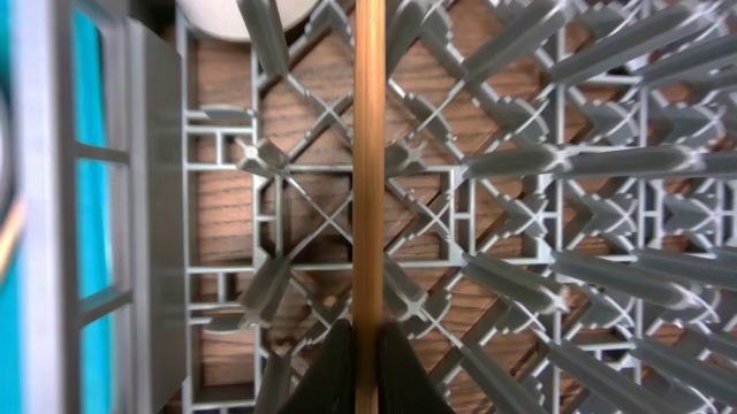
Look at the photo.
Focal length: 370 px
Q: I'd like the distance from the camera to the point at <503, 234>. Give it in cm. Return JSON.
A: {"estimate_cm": 20}
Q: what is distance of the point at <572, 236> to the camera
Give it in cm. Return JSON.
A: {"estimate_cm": 22}
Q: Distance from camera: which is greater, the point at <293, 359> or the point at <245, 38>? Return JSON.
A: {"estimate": "point at <293, 359>"}
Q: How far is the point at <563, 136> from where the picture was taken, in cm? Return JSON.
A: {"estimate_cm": 21}
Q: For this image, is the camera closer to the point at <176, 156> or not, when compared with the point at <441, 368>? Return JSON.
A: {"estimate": true}
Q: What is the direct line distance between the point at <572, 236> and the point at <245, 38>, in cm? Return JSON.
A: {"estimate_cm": 20}
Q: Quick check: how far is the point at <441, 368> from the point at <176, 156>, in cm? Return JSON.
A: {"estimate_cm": 18}
